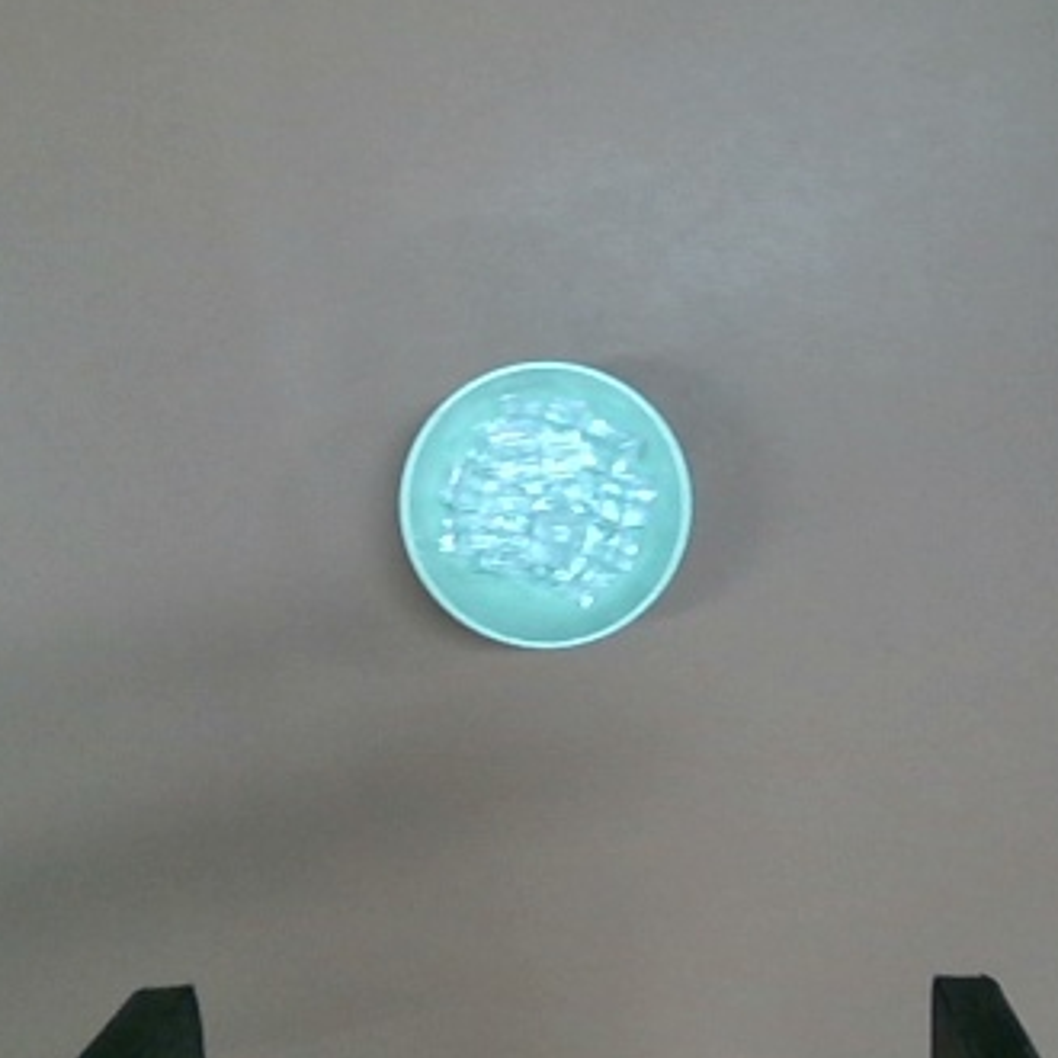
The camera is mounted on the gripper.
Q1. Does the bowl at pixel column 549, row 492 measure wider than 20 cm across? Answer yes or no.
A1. no

